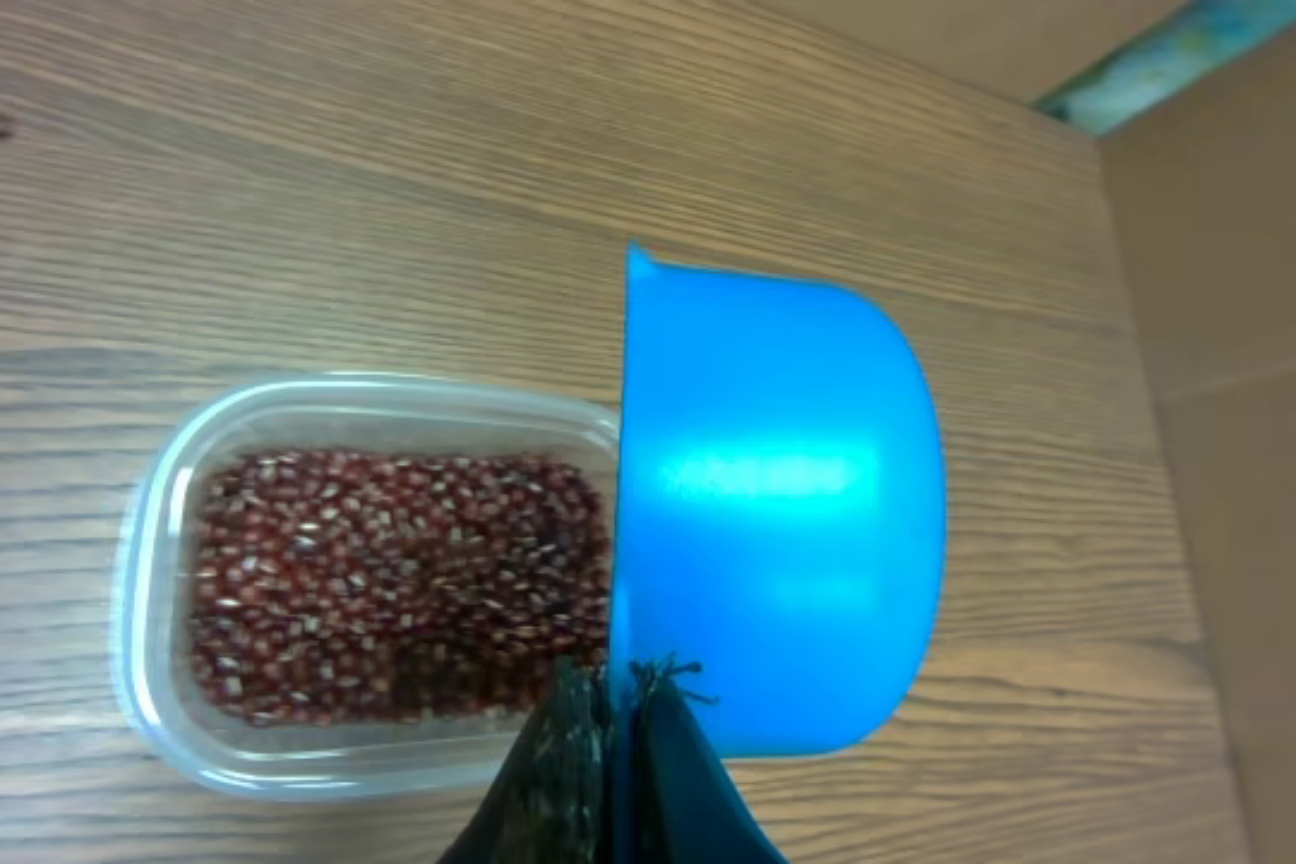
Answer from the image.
1. gripper aperture needed for the blue scoop? Tell me briefly.
From the image, the width of the blue scoop is estimated at 4.3 cm.
2. Estimate how far from the lens the blue scoop is. Tell me briefly.
The range from the camera to the blue scoop is 9.7 cm.
3. How long is the blue scoop in reality? Tell me briefly.
The estimate for the length of the blue scoop is 6.6 cm.
